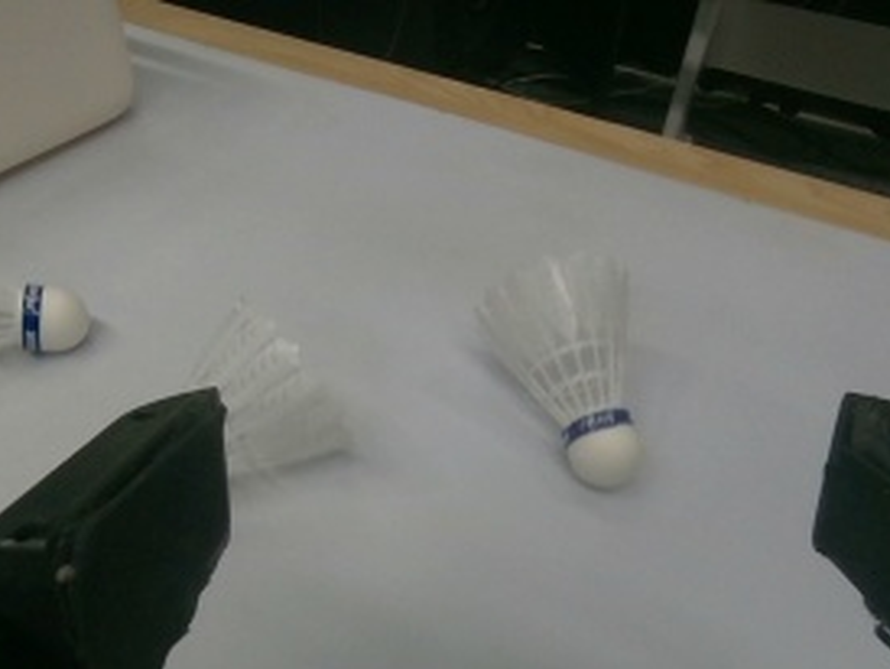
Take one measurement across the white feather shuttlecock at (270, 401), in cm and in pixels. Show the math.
True size ~ 5.4 cm
Opposite edges: (234, 308), (294, 463)
Size in the image = sqrt((294 - 234)**2 + (463 - 308)**2) = 166 px
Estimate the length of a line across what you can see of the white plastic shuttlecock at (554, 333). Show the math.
True size ~ 7.1 cm
Opposite edges: (548, 258), (566, 455)
Size in the image = sqrt((566 - 548)**2 + (455 - 258)**2) = 198 px
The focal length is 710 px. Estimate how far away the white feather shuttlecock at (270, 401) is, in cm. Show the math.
Distance = focal length * true size / size in the image = 710 * 5.4 / 166 = 23.1 cm
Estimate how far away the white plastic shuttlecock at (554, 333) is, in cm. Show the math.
Distance = focal length * true size / size in the image = 710 * 7.1 / 198 = 25.5 cm
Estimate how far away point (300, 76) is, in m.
0.49
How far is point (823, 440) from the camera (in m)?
0.29
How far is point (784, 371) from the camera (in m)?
0.31
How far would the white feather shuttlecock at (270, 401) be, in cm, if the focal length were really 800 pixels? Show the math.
Distance = focal length * true size / size in the image = 800 * 5.4 / 166 = 26.0 cm
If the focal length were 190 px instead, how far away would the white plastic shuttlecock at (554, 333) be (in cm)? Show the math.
Distance = focal length * true size / size in the image = 190 * 7.1 / 198 = 6.8 cm
